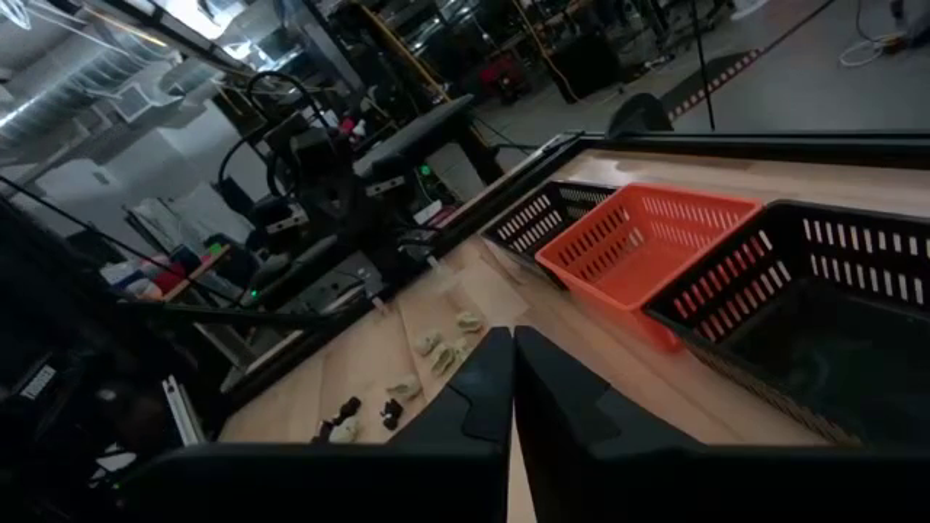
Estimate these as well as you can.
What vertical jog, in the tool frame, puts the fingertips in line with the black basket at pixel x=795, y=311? 2.7 inches down
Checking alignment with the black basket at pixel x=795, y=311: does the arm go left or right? right
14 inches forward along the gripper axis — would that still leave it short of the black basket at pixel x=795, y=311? no
